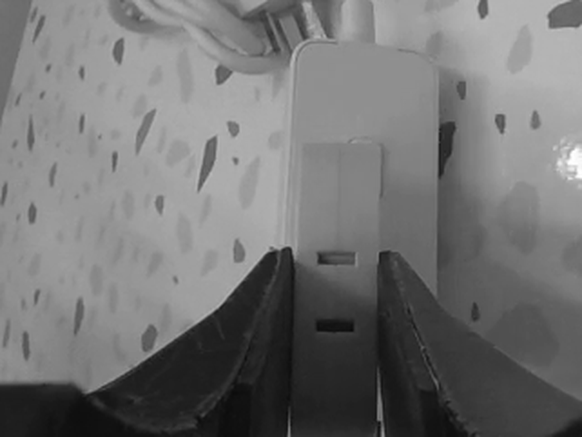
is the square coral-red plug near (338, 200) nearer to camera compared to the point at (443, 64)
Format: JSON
{"answer": true}

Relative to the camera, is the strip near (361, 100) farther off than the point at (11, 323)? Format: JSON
{"answer": false}

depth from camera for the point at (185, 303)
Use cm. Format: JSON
{"answer_cm": 32.8}

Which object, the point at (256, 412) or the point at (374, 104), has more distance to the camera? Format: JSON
{"answer": "point at (374, 104)"}

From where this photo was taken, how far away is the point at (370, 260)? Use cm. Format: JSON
{"answer_cm": 14.0}

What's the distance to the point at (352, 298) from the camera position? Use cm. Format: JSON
{"answer_cm": 13.9}

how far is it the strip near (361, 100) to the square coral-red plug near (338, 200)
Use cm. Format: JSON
{"answer_cm": 6.7}

